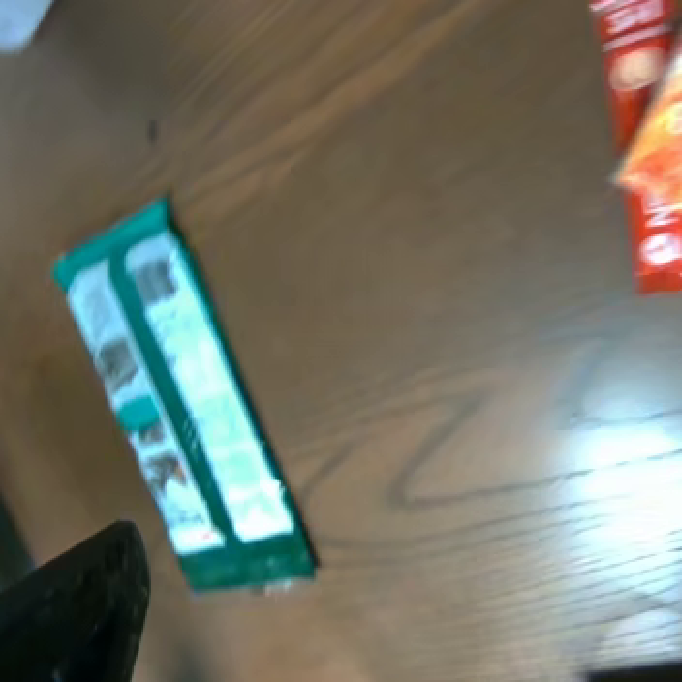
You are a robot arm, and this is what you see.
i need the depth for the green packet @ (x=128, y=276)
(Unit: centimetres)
47.1 centimetres.
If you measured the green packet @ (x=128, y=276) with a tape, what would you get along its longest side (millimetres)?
301 millimetres.
